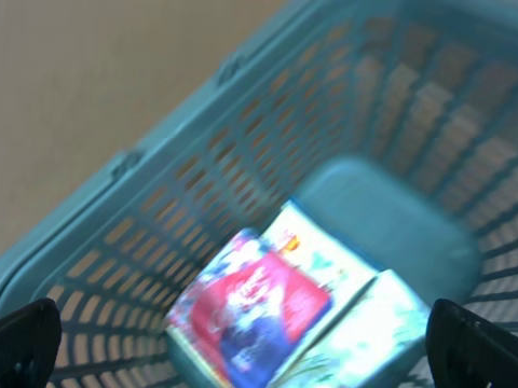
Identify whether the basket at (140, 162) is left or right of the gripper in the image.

left

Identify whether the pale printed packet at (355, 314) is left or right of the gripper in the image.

right

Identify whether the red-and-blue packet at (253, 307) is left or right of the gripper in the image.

right

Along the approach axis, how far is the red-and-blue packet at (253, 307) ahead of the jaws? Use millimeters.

about 189 millimeters

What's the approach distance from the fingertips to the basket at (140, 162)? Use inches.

about 6.5 inches

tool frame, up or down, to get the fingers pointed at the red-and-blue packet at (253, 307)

down

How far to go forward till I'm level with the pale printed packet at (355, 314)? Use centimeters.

about 22.0 centimeters

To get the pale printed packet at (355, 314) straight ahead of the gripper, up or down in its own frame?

down

